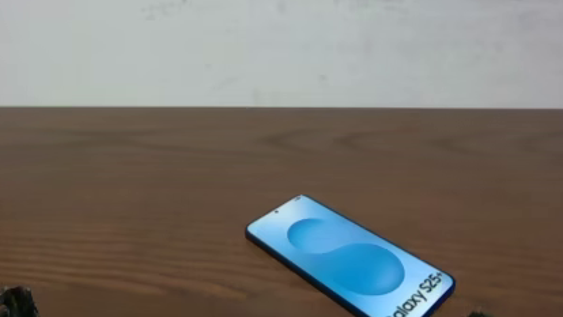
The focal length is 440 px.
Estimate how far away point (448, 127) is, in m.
0.545
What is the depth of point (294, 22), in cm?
55.3
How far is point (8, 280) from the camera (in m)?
0.344
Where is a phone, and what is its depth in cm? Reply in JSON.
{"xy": [369, 274], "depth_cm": 33.0}
